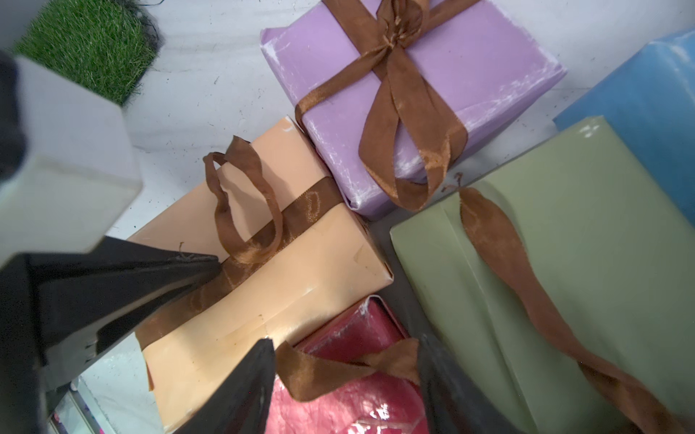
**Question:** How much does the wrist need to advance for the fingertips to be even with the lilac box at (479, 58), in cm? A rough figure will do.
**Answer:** 10 cm

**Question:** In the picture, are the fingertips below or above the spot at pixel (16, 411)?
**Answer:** Above

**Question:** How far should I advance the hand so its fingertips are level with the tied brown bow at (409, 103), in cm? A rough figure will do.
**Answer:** 8 cm

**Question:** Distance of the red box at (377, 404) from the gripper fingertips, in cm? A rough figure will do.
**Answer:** 4 cm

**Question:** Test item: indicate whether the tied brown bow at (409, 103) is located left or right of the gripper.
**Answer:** Right

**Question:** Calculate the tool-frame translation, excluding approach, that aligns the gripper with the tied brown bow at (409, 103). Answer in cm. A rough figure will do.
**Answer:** Right 3 cm and up 8 cm

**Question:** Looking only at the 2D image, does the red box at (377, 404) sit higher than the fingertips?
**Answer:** No

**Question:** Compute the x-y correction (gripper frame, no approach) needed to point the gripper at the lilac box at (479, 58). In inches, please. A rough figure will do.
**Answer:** Right 3 in and up 4 in

